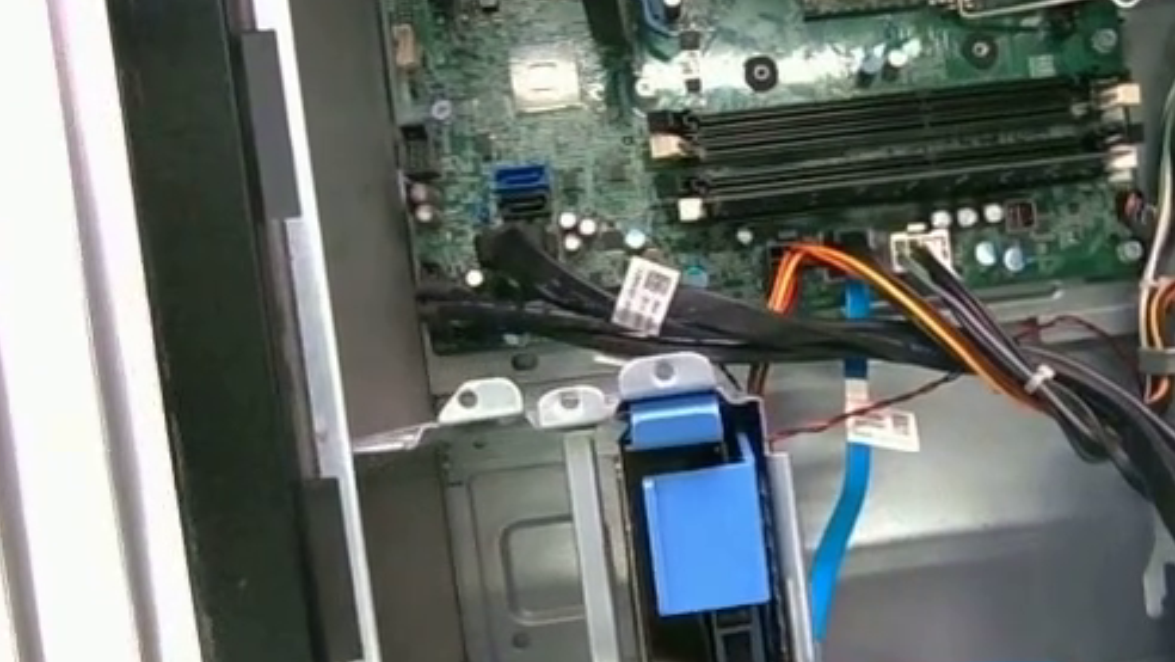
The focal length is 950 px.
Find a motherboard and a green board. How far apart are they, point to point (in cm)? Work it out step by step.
Motherboard: at (705, 34), depth ≈ 31.4 cm
Green board: at (509, 82), depth ≈ 31.0 cm
Offset in the image plane ≈ 6.6 cm
Depth offset = 31.4 - 31.0 = 0.4 cm
Total distance = sqrt(offset in the image plane^2 + depth offset^2) = sqrt(6.6^2 + 0.4^2) = 6.6 cm
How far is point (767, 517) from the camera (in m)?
0.18
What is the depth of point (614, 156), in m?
0.31
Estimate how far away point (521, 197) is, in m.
0.30
